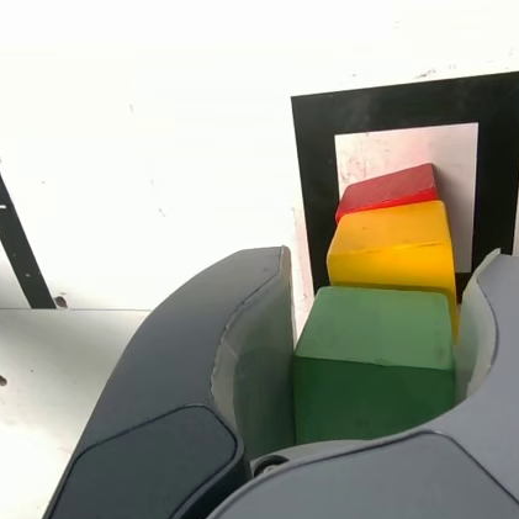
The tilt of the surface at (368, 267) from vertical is 82°.
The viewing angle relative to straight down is 30°.
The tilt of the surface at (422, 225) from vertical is 1°.
